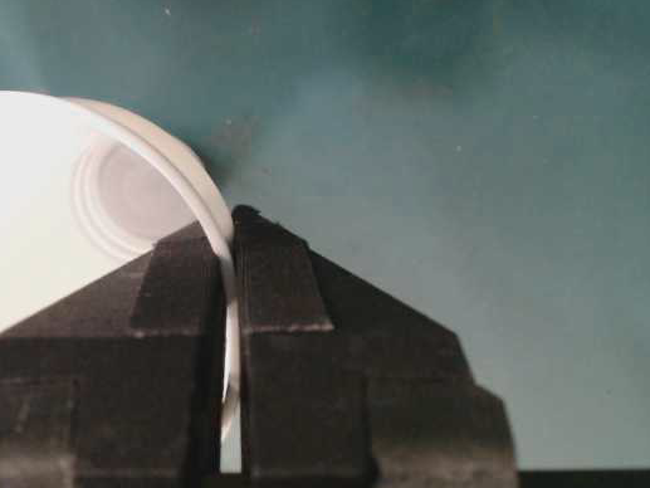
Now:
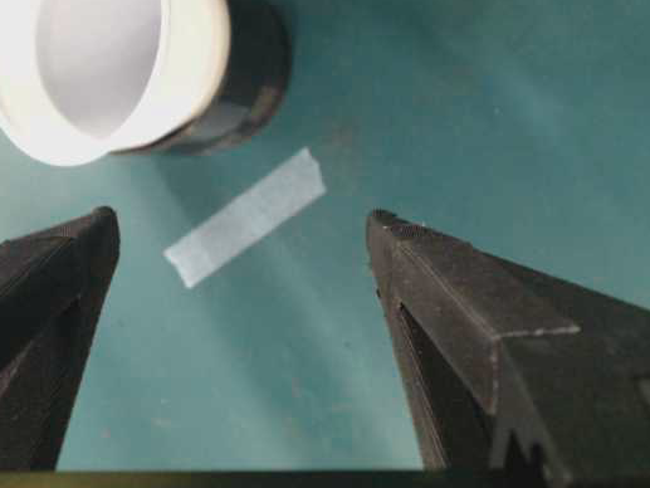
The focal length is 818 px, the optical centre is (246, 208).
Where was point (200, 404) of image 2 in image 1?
hidden
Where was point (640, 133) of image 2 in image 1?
[642, 235]
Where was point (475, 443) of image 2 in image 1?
on the gripper
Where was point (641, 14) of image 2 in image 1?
out of view
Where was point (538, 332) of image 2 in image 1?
on the gripper
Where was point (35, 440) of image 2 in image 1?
on the gripper
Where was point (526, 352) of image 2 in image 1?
on the gripper
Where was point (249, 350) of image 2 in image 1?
hidden
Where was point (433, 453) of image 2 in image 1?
on the gripper
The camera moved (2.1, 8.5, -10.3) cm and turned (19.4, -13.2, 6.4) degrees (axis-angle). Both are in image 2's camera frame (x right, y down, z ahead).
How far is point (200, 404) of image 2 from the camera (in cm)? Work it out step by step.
Same point in image 1: hidden, so can't triangulate
Estimated depth ≈ 33.0 cm
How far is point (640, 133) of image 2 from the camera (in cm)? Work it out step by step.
Same point in image 1: (642, 235)
Lens distortion: small
Without the rotation = (642, 235) rotated by (-19.4, 13.2, -6.4) degrees = (969, 487)
Parallax in y = 487 - 133 = 354 px
Pixels from centre = 487 - 208 = 279 px
Depth = (focal length * move down - pixels from centre * move ahead) / parallax = (818 * 8.5 - 279 * (-10.3)) / 354 = (6953 - (-2873.7)) / 354 = 9826.7 / 354 = 27.8 cm
